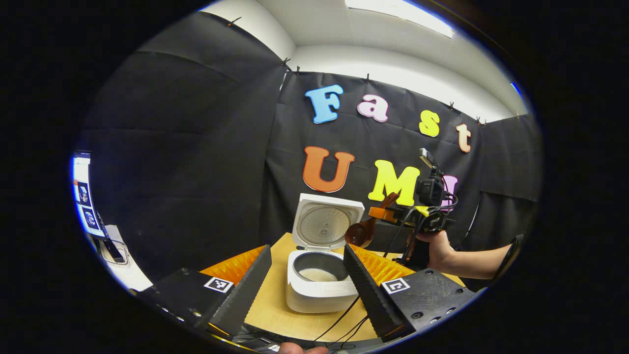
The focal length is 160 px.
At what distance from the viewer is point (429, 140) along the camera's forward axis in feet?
2.79

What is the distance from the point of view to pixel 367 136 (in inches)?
36.99

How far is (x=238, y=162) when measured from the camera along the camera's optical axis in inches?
30.29

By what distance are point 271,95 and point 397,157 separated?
3.087ft

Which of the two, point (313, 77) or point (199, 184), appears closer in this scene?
point (199, 184)

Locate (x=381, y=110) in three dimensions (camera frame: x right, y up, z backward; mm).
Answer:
(462, 534, -904)

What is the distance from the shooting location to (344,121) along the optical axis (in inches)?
37.61

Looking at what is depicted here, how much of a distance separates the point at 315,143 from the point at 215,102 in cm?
65.9

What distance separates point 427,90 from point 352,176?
1080mm

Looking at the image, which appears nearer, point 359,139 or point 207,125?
point 207,125

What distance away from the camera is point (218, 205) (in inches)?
27.18

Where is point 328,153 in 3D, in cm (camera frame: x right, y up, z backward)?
(9.9, 18.7, -97.3)

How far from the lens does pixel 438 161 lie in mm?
839

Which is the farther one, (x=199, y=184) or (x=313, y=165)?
(x=313, y=165)

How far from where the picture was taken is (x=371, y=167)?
37.02 inches

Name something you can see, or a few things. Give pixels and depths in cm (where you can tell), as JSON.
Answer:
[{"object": "white rice cooker", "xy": [314, 294], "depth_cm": 24.6}, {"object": "wooden spoon", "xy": [360, 232]}]

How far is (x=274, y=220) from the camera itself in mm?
990

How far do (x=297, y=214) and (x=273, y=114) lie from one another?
795mm
